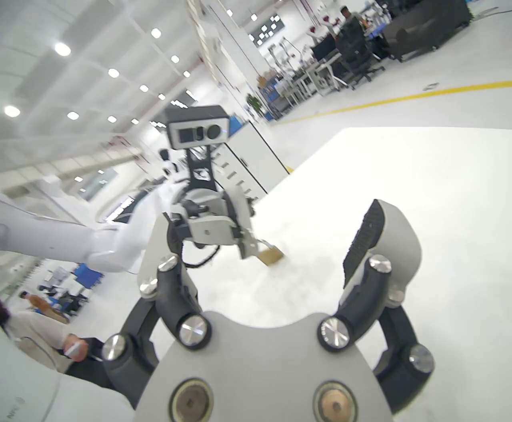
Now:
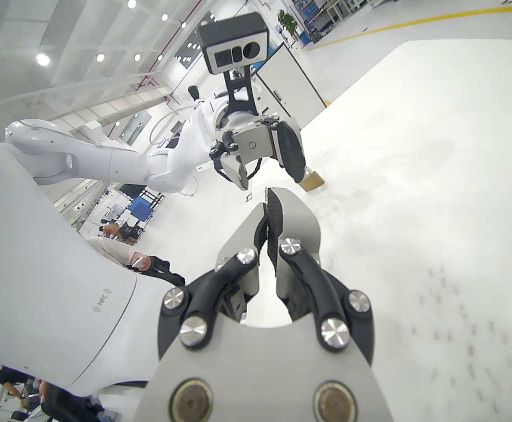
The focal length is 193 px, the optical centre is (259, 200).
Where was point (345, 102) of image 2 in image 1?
[300, 176]
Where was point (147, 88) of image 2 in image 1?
[117, 147]
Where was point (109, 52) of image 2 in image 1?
[84, 112]
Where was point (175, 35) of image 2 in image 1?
[152, 103]
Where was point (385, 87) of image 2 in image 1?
[332, 165]
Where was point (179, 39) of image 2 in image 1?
[155, 107]
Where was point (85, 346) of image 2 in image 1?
out of view
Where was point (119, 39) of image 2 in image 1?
[96, 102]
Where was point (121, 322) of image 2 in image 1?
out of view
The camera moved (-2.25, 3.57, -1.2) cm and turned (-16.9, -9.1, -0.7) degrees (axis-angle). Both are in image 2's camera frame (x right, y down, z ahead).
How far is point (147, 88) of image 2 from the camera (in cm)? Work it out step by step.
Match in image 1: (117, 147)
Lens distortion: too large to triangulate
Depth by eye ≈ 529.6 cm
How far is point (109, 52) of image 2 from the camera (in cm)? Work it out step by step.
Match in image 1: (84, 112)
Lens distortion: too large to triangulate
Depth by eye ≈ 374.6 cm
